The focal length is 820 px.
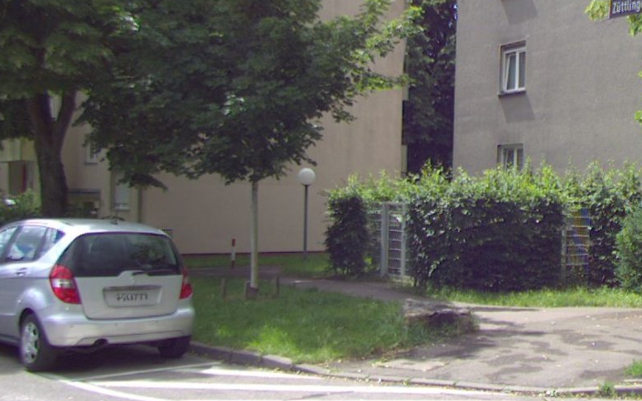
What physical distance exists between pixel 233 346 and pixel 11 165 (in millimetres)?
29773

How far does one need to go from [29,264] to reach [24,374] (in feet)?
4.27

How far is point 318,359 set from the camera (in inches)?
366

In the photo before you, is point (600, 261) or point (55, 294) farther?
point (600, 261)

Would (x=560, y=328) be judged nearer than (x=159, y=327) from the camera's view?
No

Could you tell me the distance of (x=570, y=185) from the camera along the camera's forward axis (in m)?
18.7

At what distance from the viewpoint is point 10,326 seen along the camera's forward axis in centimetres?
1011

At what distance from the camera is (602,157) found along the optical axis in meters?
19.4

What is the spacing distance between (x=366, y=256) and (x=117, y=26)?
8677 mm

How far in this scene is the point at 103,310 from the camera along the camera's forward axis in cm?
933

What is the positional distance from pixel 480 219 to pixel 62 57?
25.5 ft

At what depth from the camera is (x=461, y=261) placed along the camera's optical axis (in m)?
15.3

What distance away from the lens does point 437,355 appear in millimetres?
9425

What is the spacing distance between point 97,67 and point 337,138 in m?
15.9

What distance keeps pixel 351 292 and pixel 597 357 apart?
614cm

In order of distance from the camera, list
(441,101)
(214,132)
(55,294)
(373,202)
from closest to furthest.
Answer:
(55,294)
(214,132)
(373,202)
(441,101)

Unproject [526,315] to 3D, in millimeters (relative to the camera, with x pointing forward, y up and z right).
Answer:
(11926, -1646, 3051)

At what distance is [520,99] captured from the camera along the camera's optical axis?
2235 cm

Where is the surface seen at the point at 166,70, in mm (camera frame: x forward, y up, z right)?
(13651, 1943, -2333)

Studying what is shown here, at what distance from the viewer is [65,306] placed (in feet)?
30.9

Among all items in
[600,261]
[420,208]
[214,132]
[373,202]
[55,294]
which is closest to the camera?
[55,294]

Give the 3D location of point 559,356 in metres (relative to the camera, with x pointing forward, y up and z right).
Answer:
(8.84, -1.68, 2.65)

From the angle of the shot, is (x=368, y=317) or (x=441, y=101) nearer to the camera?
(x=368, y=317)
